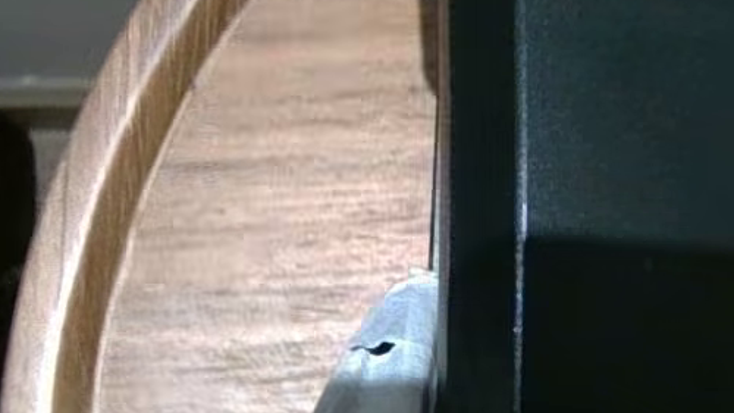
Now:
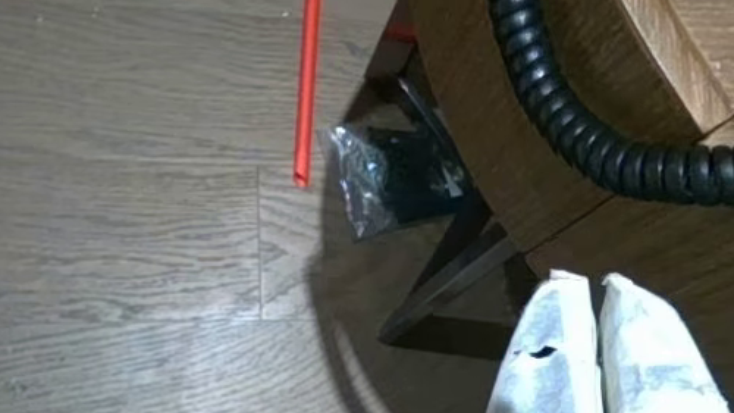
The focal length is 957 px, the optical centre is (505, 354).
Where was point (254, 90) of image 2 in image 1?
hidden
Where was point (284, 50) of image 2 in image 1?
hidden
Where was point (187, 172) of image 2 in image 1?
hidden
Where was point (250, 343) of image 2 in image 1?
out of view
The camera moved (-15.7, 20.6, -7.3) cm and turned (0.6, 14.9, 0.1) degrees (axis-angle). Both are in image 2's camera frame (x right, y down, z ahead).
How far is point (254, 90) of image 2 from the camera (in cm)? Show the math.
In image 1: hidden, so can't triangulate
Depth by eye ~ 81.9 cm
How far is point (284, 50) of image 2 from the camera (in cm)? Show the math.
In image 1: hidden, so can't triangulate
Depth by eye ~ 83.1 cm
